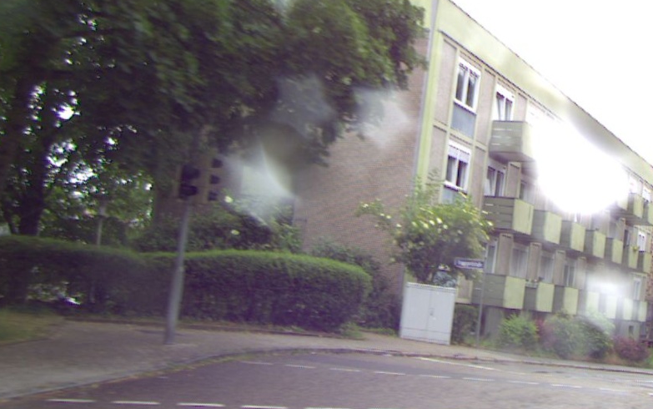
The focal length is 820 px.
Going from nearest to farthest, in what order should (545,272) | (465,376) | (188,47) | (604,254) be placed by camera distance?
(188,47)
(465,376)
(545,272)
(604,254)

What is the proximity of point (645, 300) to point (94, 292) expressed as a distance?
46.3 metres

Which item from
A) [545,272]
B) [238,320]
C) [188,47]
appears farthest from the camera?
[545,272]

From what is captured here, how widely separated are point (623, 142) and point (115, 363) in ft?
131

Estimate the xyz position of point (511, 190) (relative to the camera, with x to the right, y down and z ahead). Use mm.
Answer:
(7491, -547, 32571)

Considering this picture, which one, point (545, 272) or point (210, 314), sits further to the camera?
point (545, 272)

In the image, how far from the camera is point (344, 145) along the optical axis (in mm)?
28205

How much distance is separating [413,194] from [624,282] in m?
28.5

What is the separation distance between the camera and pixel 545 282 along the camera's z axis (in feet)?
107

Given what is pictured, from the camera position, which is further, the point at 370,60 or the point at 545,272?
the point at 545,272

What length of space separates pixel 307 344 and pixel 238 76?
631 cm

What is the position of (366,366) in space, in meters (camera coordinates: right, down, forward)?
(0.64, 2.43, 12.79)

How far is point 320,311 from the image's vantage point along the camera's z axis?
19643mm

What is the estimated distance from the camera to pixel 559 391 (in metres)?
10.3

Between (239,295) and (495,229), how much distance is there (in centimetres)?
1553

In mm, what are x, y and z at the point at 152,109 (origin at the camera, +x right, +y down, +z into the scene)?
(-2109, -1114, 10705)

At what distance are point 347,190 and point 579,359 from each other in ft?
30.4

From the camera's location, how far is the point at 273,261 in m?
18.4

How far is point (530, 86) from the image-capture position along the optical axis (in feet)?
111

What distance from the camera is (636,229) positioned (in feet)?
161

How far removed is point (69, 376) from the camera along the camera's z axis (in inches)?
398

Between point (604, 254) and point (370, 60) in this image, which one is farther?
point (604, 254)

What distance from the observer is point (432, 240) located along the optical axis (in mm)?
23804
